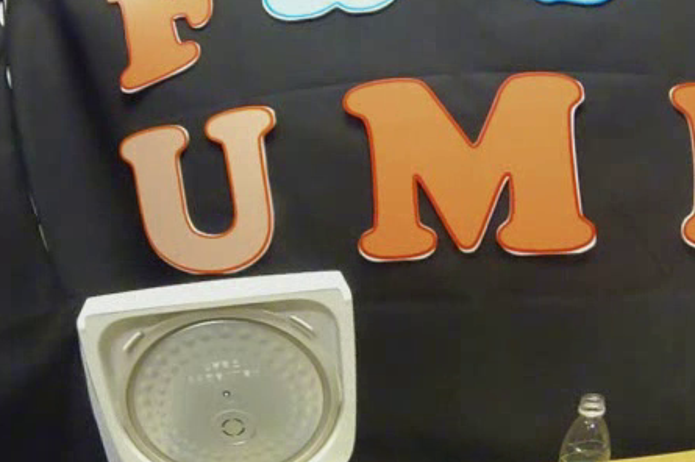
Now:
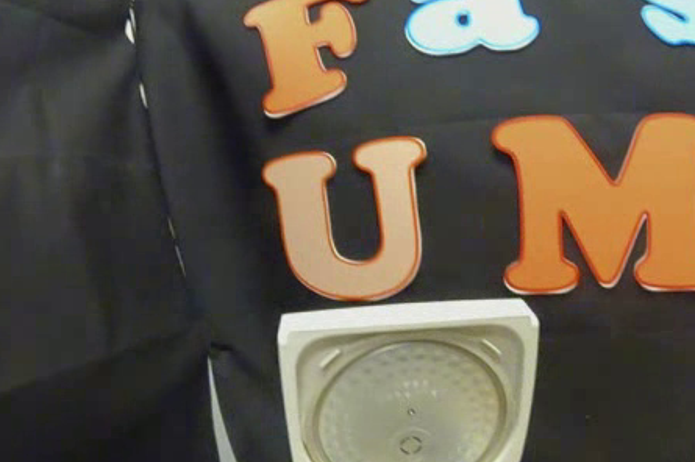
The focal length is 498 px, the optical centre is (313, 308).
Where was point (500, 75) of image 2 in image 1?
[356, 39]
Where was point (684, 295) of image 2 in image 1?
[552, 259]
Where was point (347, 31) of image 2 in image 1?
[204, 2]
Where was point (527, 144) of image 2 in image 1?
[379, 107]
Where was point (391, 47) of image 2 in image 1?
[247, 15]
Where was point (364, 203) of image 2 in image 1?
[217, 175]
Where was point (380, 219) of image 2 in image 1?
[232, 190]
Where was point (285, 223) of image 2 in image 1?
[141, 199]
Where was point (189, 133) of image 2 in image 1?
[50, 113]
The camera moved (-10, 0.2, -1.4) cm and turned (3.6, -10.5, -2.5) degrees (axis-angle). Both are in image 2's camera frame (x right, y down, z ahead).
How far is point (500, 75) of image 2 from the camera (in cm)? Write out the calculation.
In image 1: (356, 39)
Lens distortion: too large to triangulate
Estimated depth ~ 71.8 cm
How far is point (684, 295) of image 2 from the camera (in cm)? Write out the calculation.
In image 1: (552, 259)
Lens distortion: too large to triangulate
Estimated depth ~ 63.1 cm
